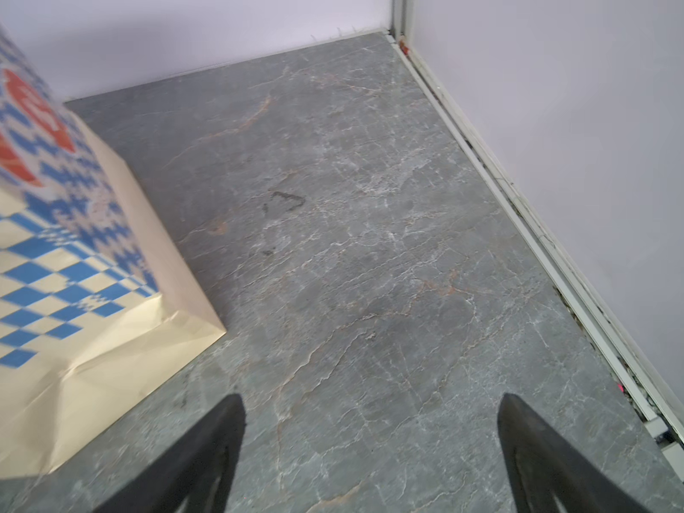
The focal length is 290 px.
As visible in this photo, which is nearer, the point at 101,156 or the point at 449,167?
the point at 101,156

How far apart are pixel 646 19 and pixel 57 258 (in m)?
0.404

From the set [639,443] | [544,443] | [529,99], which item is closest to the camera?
[544,443]

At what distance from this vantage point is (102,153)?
0.958ft

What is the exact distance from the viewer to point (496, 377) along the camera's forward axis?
238mm

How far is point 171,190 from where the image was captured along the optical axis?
0.371 m

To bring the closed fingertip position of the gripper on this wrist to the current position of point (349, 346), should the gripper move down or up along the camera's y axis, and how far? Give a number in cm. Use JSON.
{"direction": "down", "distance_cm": 2.9}

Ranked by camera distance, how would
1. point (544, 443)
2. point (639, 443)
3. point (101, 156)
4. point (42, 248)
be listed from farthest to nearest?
1. point (101, 156)
2. point (639, 443)
3. point (42, 248)
4. point (544, 443)

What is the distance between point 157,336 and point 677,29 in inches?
16.90

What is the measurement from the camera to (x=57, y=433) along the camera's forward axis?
0.770ft

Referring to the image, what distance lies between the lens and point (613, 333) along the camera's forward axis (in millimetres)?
268

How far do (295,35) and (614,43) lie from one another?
18.53 inches

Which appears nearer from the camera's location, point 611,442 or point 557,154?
point 611,442

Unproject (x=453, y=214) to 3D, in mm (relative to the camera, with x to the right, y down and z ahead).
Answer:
(127, -45, 312)

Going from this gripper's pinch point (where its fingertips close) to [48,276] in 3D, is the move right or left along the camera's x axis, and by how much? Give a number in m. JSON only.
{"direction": "left", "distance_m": 0.149}

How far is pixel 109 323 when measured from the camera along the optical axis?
198 mm

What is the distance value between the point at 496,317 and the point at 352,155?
0.802 ft

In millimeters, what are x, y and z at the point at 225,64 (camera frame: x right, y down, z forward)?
(-195, -306, 503)

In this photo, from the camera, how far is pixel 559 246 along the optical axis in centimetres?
32.0

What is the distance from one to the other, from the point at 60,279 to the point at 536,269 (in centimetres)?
35.5

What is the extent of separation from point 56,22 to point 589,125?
26.86 inches

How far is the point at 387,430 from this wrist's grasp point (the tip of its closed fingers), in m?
0.163

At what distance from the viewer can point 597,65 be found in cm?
23.2

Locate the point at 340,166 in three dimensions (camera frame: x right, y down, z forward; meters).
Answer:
(0.000, -0.106, 0.361)

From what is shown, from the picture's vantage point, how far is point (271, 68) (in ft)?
1.532

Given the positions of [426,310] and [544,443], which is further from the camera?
[426,310]

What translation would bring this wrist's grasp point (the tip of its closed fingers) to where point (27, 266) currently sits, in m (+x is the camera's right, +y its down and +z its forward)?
(-0.150, -0.043, 0.051)
